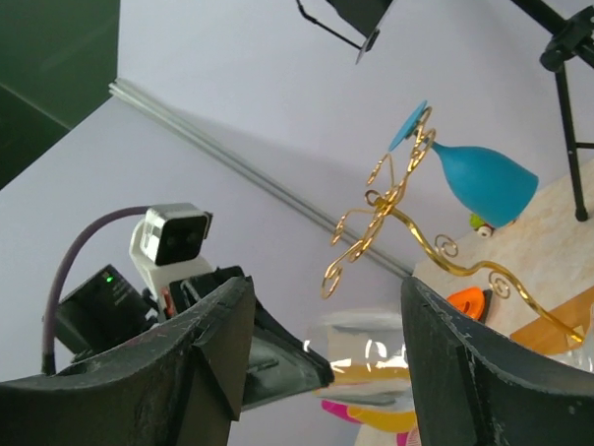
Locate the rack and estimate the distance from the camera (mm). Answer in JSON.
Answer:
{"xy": [410, 223], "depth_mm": 483}

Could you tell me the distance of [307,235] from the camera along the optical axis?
115.8 centimetres

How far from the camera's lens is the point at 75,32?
4.474 feet

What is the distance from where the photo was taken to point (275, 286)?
1.063m

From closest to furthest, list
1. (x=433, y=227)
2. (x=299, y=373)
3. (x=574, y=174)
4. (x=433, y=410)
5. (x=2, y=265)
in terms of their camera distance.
(x=433, y=410), (x=299, y=373), (x=574, y=174), (x=2, y=265), (x=433, y=227)

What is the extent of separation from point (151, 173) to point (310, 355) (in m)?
0.902

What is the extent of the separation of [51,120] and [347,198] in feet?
4.399

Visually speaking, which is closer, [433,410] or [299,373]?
[433,410]

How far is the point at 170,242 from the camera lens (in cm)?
33.0

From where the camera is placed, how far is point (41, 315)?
0.872 m

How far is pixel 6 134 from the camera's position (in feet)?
6.687

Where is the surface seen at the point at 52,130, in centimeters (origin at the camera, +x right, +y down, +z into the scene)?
(-99.2, -37.7, 182.3)

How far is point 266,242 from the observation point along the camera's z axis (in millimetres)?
1105

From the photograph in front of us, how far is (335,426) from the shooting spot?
0.966 meters

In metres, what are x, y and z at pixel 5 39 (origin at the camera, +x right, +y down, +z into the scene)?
(-0.988, -0.622, 1.534)

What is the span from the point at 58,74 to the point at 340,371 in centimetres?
164.8

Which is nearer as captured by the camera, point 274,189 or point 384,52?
point 384,52

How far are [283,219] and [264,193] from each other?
0.088 metres
